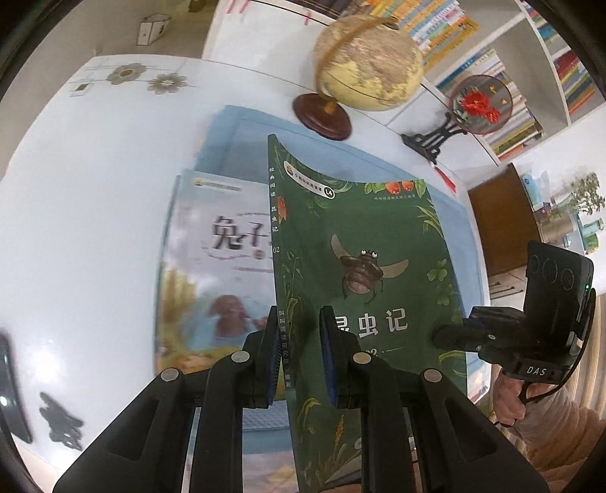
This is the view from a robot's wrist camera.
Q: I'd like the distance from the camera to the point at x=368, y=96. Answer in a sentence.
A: In this image, the depth of the point at x=368, y=96 is roughly 10.8 inches.
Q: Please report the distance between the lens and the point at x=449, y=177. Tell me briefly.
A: The point at x=449, y=177 sits 24.5 inches from the camera.
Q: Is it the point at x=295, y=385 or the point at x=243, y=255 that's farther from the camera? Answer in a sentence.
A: From the camera's viewpoint, the farther of the point at x=295, y=385 and the point at x=243, y=255 is the point at x=243, y=255.
